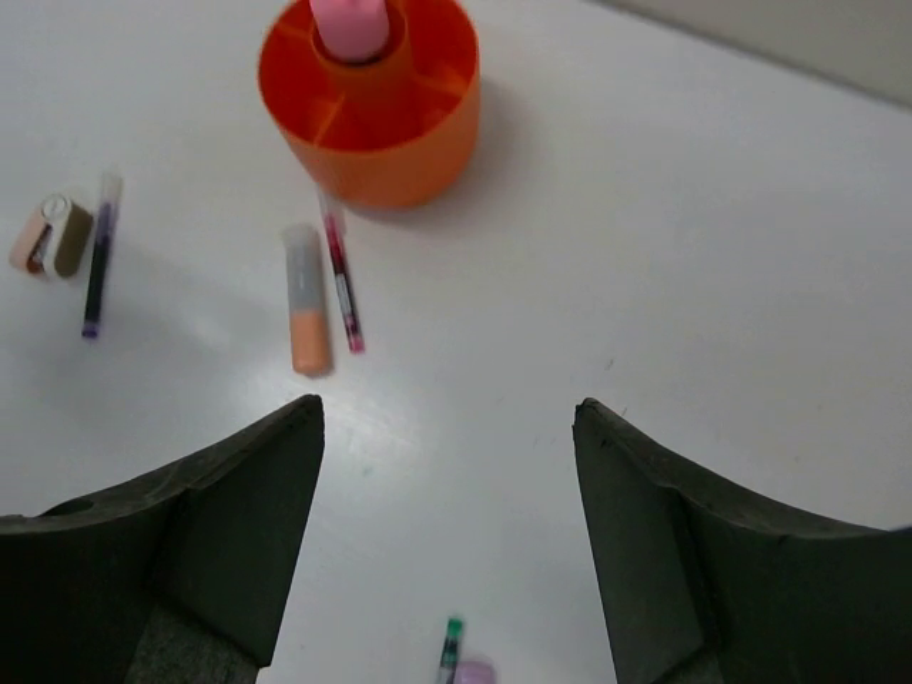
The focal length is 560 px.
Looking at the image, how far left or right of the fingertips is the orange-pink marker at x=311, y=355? From here, 10.8cm left.
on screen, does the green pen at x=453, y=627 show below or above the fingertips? In the photo, the green pen at x=453, y=627 is below the fingertips.
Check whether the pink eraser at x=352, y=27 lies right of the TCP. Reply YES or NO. NO
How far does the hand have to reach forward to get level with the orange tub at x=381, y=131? Approximately 28.5cm.
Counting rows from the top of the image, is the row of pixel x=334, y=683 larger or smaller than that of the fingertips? The row number is larger for pixel x=334, y=683.
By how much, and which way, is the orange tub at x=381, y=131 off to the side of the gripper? Probably 5.8cm left.
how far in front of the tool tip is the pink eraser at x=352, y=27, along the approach That'd be 25.6cm.
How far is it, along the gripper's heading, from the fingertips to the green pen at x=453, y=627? Still 0.8cm.
